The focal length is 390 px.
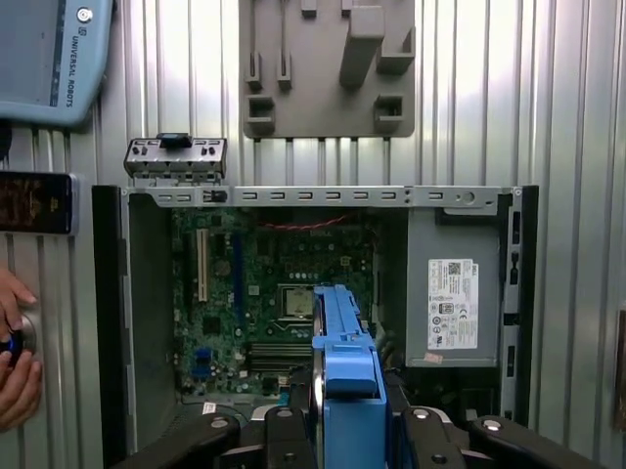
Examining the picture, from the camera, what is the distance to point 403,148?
474 millimetres

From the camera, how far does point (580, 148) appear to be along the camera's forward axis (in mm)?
476

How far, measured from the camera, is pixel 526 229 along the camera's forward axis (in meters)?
0.312

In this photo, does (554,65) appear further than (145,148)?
Yes

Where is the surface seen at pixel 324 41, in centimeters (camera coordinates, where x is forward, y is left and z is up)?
(45.9, -1.4, 23.6)

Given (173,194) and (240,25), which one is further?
(240,25)

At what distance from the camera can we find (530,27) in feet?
1.524

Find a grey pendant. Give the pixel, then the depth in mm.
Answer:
[49, 59], 438 mm

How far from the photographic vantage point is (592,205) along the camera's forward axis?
0.476m

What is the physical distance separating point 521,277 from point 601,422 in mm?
338

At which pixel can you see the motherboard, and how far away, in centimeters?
(275, 294), 47.1 centimeters

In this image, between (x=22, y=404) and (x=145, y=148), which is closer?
(x=145, y=148)

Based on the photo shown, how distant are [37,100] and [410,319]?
477 mm

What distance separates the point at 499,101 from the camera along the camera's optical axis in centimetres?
47.0

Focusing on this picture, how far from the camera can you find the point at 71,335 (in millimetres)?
496

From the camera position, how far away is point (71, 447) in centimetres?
50.6

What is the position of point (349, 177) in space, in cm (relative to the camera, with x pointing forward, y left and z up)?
(47.7, -4.5, 7.6)

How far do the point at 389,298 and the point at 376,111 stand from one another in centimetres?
21.9

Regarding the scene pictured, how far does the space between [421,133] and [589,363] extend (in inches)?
14.34
